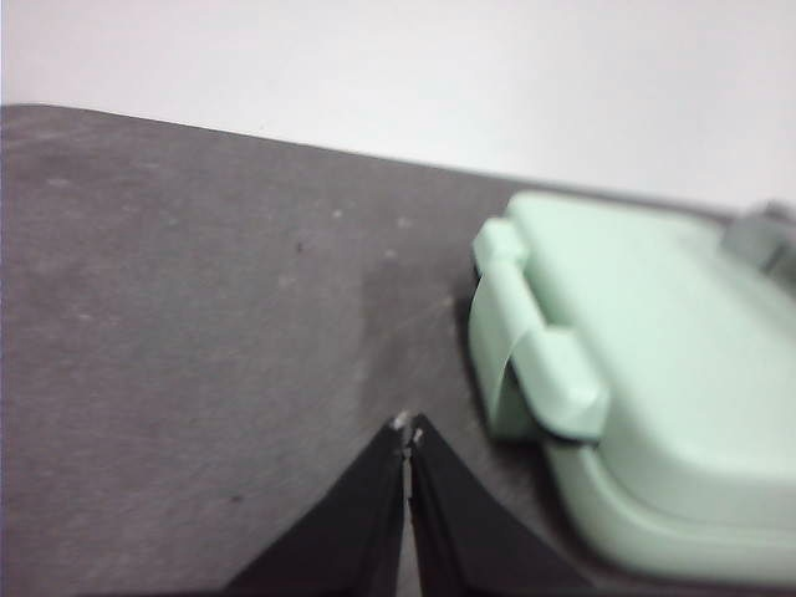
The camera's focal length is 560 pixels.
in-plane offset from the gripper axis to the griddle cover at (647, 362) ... 10.0 cm right, 3.8 cm down.
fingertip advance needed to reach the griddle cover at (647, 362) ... 11.1 cm.
